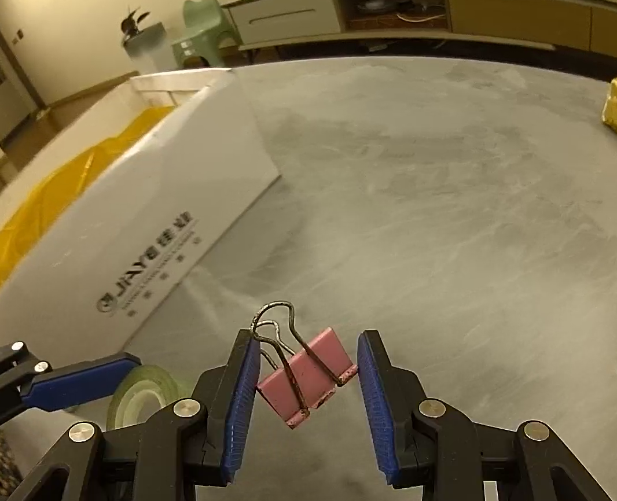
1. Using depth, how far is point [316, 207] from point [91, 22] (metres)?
roughly 3.415 m
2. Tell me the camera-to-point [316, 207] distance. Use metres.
roughly 0.302 m
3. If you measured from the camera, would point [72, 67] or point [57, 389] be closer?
point [57, 389]
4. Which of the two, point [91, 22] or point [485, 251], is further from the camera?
point [91, 22]
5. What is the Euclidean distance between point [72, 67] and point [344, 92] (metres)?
roughly 4.065 m
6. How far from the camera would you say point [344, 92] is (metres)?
roughly 0.424 m
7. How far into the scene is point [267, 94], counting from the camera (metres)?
roughly 0.486 m
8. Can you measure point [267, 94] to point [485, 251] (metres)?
roughly 0.391 m
